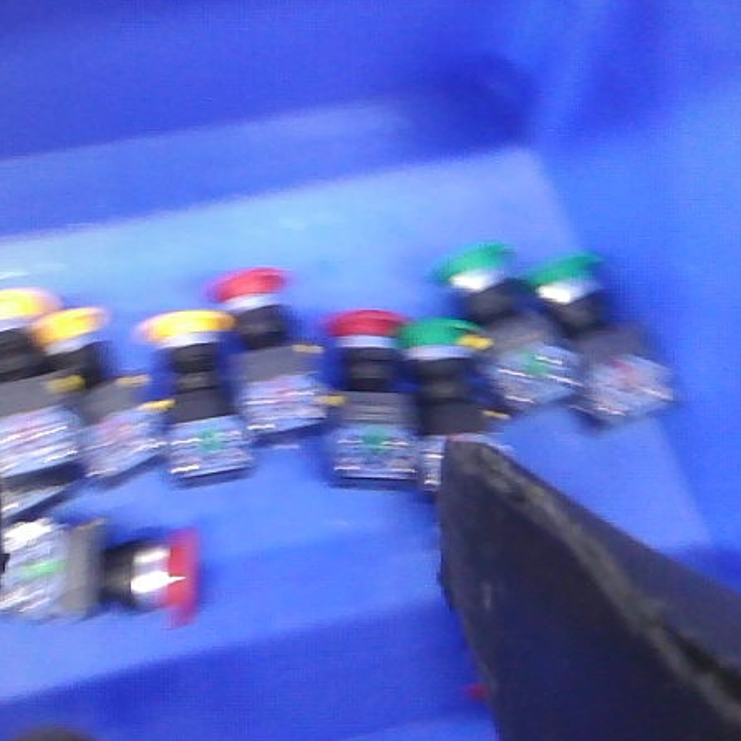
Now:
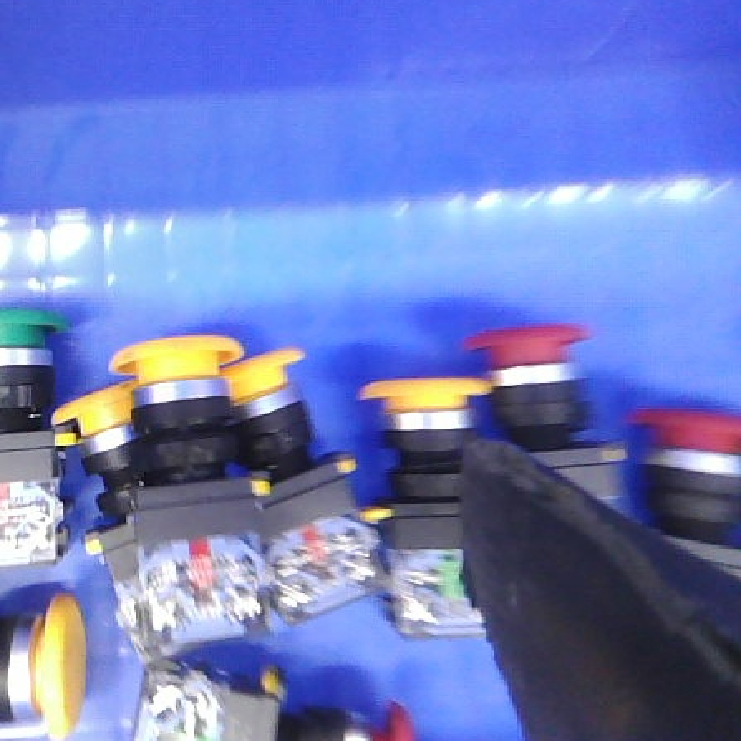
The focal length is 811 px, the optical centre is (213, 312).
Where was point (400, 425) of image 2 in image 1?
[169, 344]
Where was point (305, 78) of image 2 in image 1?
[87, 138]
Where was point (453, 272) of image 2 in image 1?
[204, 254]
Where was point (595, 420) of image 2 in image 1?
[308, 336]
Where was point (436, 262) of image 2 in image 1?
[192, 249]
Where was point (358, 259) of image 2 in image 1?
[139, 253]
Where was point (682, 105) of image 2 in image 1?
[344, 133]
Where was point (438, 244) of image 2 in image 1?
[192, 237]
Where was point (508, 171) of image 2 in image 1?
[234, 186]
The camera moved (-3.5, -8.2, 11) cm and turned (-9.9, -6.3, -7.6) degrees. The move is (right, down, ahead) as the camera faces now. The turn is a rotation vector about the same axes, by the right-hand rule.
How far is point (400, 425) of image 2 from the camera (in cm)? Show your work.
Same point in image 1: (169, 344)
Lens distortion: small
With the camera's turn undone = (169, 344) rotated by (9.9, 6.3, 7.6) degrees = (264, 203)
Disparity in y = 203 - 425 = -222 px
Pixels from centre = 203 - 312 = -109 px
Depth = (focal length * move down - pixels from centre * move ahead) / disparity = (811 * (-8.2) - (-109) * 11) / (-222) = (-6650.2 - (-1199)) / (-222) = -5451.2 / (-222) = 24.6 cm
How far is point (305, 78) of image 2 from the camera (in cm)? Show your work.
Same point in image 1: (87, 138)
Lens distortion: small
With the camera's turn undone = (87, 138) rotated by (9.9, 6.3, 7.6) degrees = (207, -23)
Disparity in y = -23 - 78 = -101 px
Pixels from centre = -23 - 312 = -335 px
Depth = (focal length * move down - pixels from centre * move ahead) / disparity = (811 * (-8.2) - (-335) * 11) / (-101) = (-6650.2 - (-3685)) / (-101) = -2965.2 / (-101) = 29.4 cm
